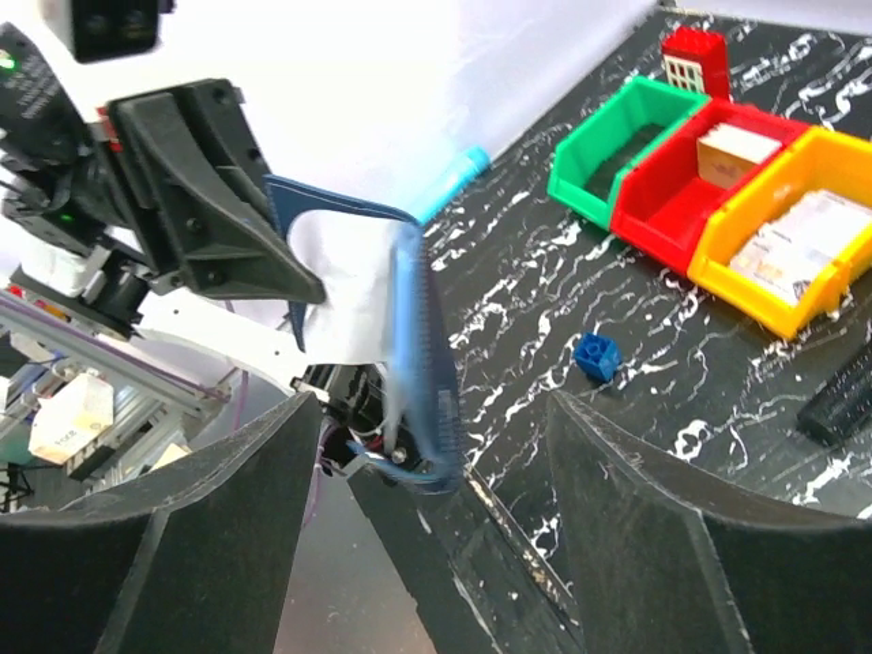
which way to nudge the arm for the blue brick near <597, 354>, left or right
To bring the tool in line with the blue brick near <597, 354>, nudge it right.

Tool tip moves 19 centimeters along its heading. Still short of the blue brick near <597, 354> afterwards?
yes

